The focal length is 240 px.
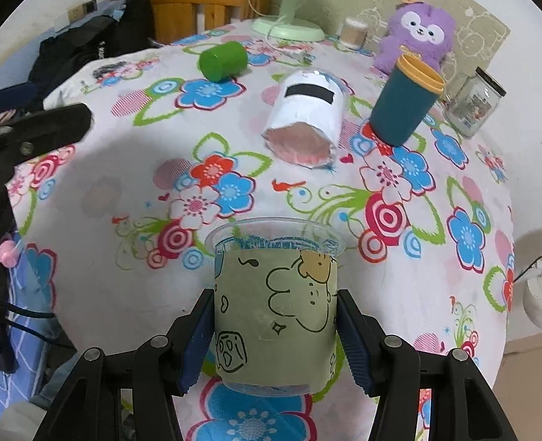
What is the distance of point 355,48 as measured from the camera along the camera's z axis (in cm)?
43.9

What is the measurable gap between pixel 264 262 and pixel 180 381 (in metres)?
0.06

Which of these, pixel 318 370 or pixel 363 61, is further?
pixel 363 61

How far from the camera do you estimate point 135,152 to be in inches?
8.29

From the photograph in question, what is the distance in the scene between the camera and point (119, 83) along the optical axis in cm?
27.5

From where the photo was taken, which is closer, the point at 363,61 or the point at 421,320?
the point at 421,320

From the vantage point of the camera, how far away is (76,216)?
0.554 feet

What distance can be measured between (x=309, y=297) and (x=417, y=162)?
0.26 metres

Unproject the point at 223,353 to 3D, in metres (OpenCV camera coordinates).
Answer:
(-0.021, 0.056, 0.089)

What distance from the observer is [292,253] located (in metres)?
0.10

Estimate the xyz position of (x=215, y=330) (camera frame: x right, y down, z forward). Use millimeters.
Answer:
(-25, 49, 98)

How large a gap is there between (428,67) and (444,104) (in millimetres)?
297

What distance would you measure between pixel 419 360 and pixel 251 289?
68mm

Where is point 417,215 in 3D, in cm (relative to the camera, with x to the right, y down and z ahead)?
(15.3, -0.7, 21.7)

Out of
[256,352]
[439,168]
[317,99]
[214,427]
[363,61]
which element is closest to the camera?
[256,352]

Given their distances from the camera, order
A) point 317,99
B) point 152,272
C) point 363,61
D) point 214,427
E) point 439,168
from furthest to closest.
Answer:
point 363,61
point 439,168
point 317,99
point 152,272
point 214,427

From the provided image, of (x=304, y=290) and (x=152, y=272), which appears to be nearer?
(x=304, y=290)

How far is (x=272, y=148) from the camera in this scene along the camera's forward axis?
21.9cm

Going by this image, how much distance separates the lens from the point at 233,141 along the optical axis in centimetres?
22.9

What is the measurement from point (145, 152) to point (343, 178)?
19.9 cm

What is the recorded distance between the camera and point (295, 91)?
185 mm

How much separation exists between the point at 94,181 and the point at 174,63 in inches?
9.89

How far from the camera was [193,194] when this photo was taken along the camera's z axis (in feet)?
0.64
